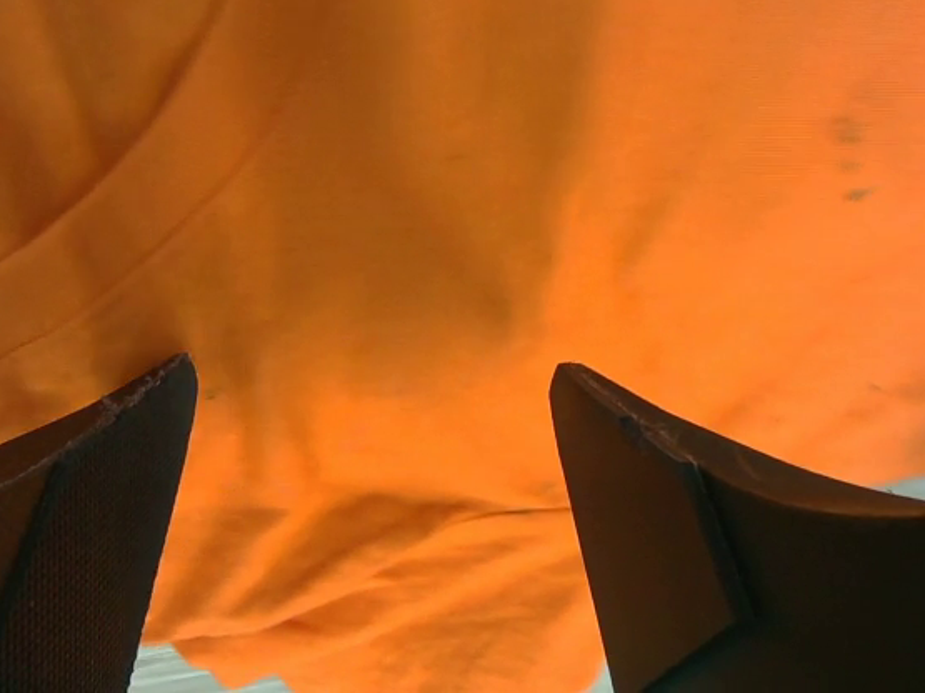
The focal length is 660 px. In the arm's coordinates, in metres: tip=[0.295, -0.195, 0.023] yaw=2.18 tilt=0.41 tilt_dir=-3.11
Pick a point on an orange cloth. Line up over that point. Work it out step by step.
Orange cloth: at (389, 155)
Where the gripper would land: (366, 345)
Error right in the image ≈ 0.005 m
Error up in the image ≈ 0.048 m
Image right, in the arm's axes = (cos(yaw), sin(yaw)) = (cos(2.18), sin(2.18)) = (-0.572, 0.820)
Image up, in the arm's axes = (-sin(yaw), cos(yaw)) = (-0.820, -0.572)
Move = error right · image right + error up · image up = 0.005 · (-0.572, 0.820) + 0.048 · (-0.820, -0.572) = (-0.042, -0.023) m
New position = tip + move = (0.295, -0.195) + (-0.042, -0.023) = (0.253, -0.218) m
Length of the move = √((-0.042)² + (-0.023)²) = 0.048 m
Already lined up (within 0.02 m)? 0.048 ≥ 0.02, so no
